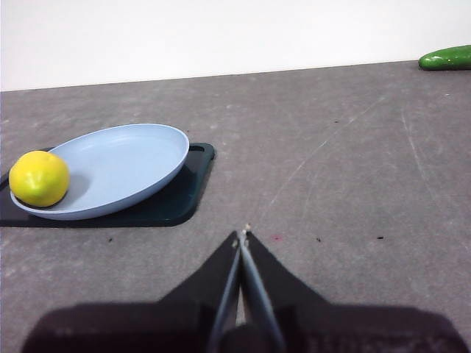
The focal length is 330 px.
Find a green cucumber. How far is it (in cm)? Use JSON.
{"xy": [444, 57], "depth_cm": 62.9}
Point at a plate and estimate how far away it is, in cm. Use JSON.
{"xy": [125, 165], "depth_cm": 42.0}
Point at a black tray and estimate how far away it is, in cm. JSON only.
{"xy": [165, 202], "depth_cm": 35.5}
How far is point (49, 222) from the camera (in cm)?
34.8
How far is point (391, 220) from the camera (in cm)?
30.8
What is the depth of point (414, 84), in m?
0.59
